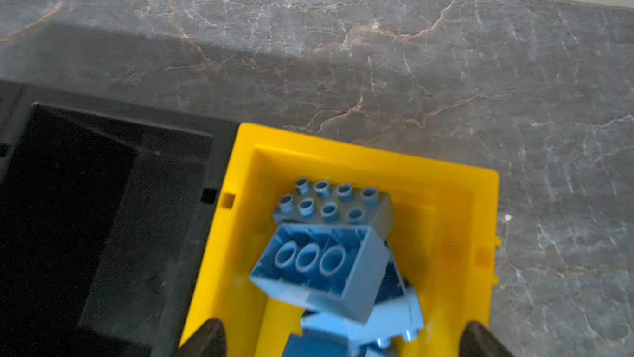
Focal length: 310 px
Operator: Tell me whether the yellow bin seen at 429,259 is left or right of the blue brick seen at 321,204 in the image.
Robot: right
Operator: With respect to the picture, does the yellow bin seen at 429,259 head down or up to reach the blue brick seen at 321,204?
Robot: up
